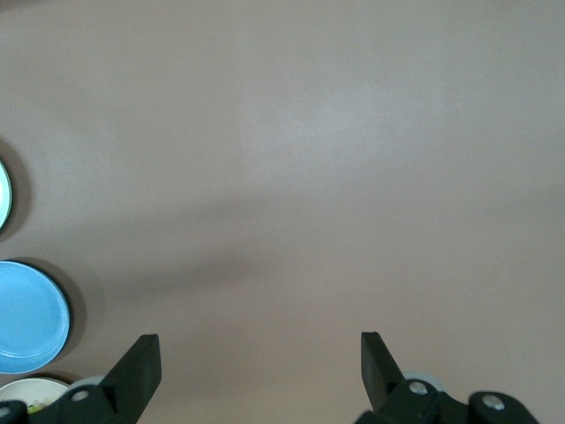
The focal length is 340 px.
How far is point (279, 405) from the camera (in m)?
0.621
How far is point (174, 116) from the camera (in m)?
0.546
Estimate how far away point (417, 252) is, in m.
0.582
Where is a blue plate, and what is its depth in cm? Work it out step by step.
Pixel: (33, 309)
Opposite edges: (34, 268), (34, 369)
Apparent span = 369 - 268 = 101 px
Physical span ≈ 17.7 cm
Depth = focal length × physical span / apparent span = 340 × 17.7 / 101 = 59.6 cm
